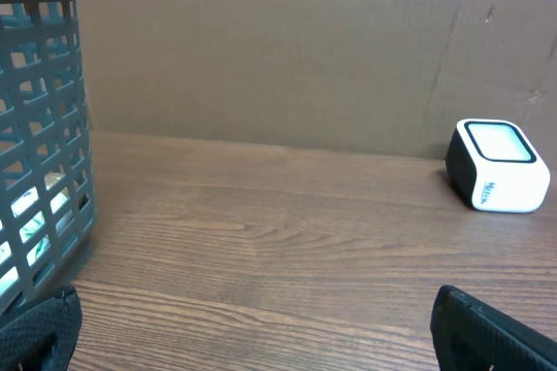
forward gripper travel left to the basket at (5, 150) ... 13 cm.
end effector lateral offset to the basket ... Left by 16 cm.
